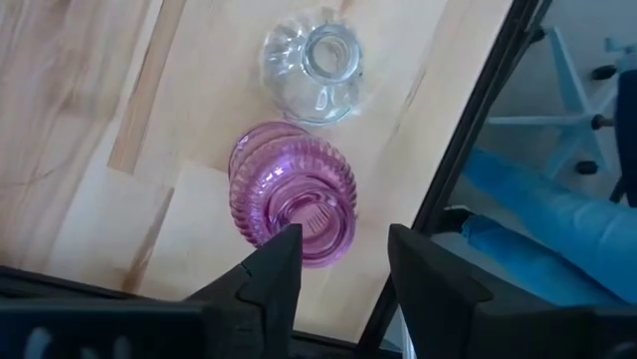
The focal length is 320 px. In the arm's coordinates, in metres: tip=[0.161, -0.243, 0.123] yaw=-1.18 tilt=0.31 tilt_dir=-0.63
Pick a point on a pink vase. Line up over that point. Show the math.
Pink vase: pixel (295, 192)
Where the gripper would land: (330, 219)
Gap right in the image ~ -0.013 m
Gap up in the image ~ 0.011 m
Image right, in the arm's axes = (cos(yaw), sin(yaw)) = (cos(-1.18), sin(-1.18)) = (0.381, -0.925)
Image up, in the arm's axes = (-sin(yaw), cos(yaw)) = (0.925, 0.381)
Move = gap right * image right + gap up * image up = -0.013 * (0.381, -0.925) + 0.011 * (0.925, 0.381) = (0.005, 0.016) m
New position = tip + move = (0.161, -0.243) + (0.005, 0.016) = (0.166, -0.227) m
Length of the move = sqrt(0.005**2 + 0.016**2) = 0.017 m
Lined up already (within 0.02 m)? 0.017 < 0.02, so yes
